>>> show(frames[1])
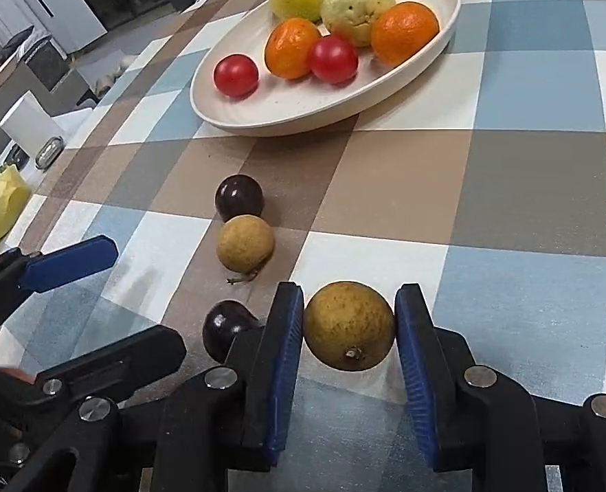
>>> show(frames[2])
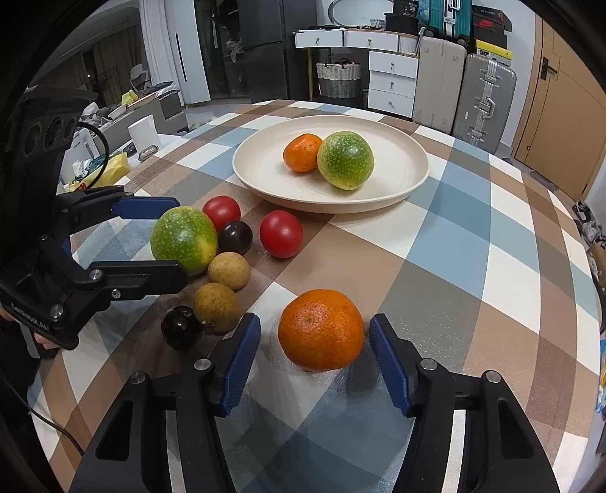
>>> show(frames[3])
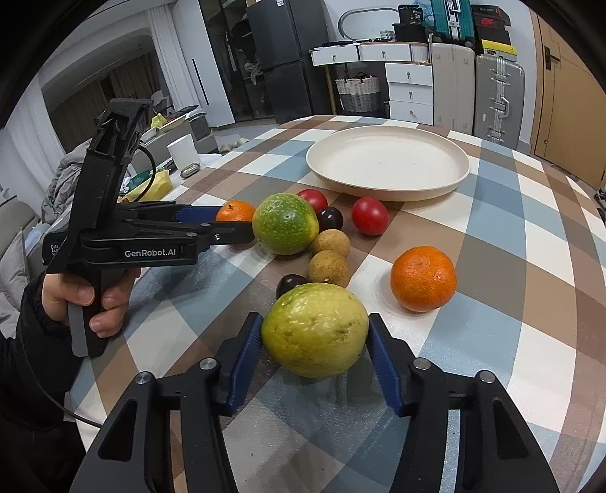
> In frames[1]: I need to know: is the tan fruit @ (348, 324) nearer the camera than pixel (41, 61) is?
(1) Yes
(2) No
(1)
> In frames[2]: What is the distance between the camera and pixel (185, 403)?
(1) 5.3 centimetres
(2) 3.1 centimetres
(1)
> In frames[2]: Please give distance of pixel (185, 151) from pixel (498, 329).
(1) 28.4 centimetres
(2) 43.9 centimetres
(2)
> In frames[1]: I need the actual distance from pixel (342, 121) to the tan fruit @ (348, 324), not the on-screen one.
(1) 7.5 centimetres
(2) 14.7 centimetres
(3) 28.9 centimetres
(2)
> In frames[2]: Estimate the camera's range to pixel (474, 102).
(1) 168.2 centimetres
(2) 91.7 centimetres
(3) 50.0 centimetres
(2)
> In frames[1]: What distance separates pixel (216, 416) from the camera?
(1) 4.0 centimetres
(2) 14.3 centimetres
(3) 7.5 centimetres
(3)
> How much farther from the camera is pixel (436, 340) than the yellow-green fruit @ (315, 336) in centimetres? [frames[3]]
2.7 centimetres.
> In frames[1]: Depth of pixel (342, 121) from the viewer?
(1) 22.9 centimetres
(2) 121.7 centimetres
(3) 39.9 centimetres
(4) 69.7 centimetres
(1)
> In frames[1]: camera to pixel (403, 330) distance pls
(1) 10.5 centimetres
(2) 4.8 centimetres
(1)
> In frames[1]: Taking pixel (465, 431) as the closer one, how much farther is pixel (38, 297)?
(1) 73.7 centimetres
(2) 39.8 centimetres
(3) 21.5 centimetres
(3)
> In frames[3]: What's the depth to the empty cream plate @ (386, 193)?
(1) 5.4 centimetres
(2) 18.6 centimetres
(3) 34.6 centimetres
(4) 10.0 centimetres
(2)
